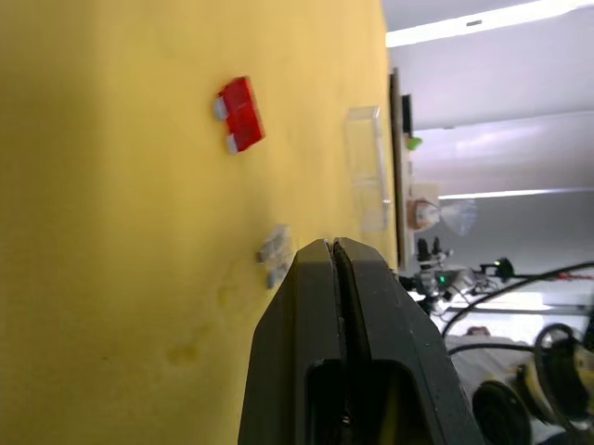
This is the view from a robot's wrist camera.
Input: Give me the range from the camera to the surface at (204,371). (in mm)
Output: Estimated at 89 millimetres.
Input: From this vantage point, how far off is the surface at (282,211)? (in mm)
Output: Estimated at 142 millimetres.
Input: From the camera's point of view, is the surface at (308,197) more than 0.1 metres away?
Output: yes
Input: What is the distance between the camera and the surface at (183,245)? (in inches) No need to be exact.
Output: Around 3 inches.
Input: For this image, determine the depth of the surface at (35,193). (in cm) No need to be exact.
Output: Roughly 5 centimetres from the viewpoint.
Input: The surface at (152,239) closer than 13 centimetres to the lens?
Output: yes
